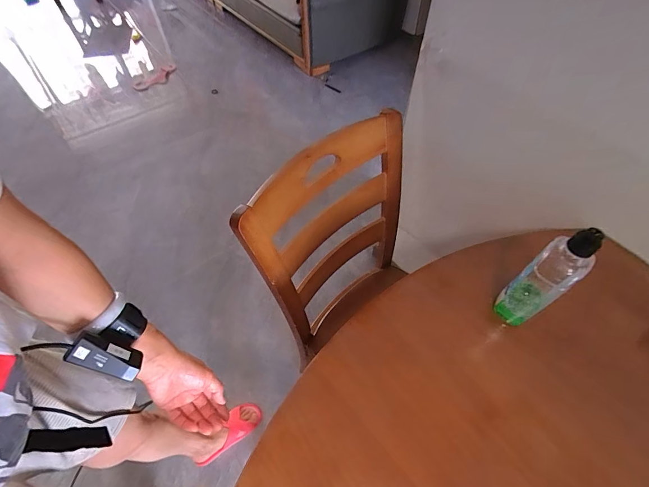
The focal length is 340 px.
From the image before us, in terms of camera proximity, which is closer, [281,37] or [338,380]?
[338,380]

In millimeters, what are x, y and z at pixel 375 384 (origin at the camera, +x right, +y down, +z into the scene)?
(76, 210, 501)

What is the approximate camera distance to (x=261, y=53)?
2102 millimetres

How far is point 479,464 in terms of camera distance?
44.3 cm

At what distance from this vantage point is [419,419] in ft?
1.554

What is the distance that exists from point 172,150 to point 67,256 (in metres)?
1.706

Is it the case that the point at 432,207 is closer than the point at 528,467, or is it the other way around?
the point at 528,467

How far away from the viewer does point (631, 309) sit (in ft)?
1.964

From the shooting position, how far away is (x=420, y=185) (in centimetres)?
109.6

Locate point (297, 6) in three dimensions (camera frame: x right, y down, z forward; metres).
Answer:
(-0.135, -1.172, 1.659)

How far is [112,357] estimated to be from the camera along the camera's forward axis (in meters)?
0.362

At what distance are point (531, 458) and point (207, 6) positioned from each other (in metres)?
2.836

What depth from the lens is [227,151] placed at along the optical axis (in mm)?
1912

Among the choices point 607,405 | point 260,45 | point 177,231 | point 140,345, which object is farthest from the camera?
point 260,45

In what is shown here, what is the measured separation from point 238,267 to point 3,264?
1074 mm

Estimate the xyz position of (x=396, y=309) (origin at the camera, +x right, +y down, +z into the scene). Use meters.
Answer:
(0.119, 0.110, 0.559)

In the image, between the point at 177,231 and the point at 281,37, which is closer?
the point at 177,231

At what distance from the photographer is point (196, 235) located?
5.052ft

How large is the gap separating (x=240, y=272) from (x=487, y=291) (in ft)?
3.285

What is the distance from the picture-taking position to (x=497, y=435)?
464 mm

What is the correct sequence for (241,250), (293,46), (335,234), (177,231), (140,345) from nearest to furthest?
(140,345) → (335,234) → (241,250) → (177,231) → (293,46)

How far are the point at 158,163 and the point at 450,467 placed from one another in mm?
1933

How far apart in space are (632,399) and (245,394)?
1035 mm
